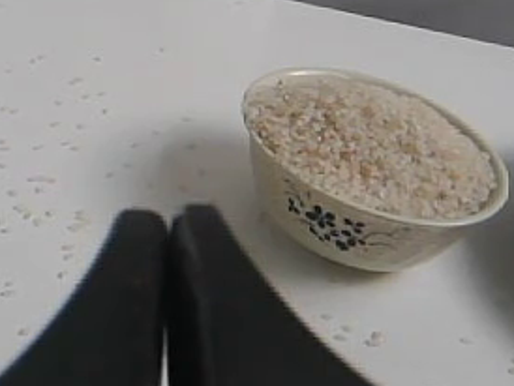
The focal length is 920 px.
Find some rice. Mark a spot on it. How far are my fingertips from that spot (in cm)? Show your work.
Where the fingertips would meet: at (172, 311), depth ≈ 12.0 cm
Rice: at (374, 145), depth ≈ 44.5 cm
Ahead = object depth − fingertip depth = 44.5 − 12.0 = 32.5 cm
Right of the fingertips ≈ 10.2 cm
Down from the fingertips ≈ 0.7 cm
Total distance = √(ahead² + right² + down²) = √(32.5² + 10.2² + 0.7²) = 34.1 cm
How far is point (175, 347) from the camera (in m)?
0.102
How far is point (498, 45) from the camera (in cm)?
75.3
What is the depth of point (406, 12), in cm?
75.2
